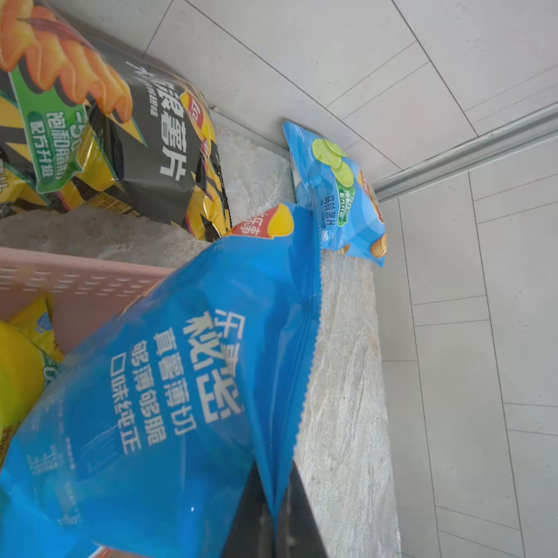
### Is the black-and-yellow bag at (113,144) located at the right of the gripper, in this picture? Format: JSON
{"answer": false}

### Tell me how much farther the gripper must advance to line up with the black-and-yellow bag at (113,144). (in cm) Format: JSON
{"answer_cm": 15.1}

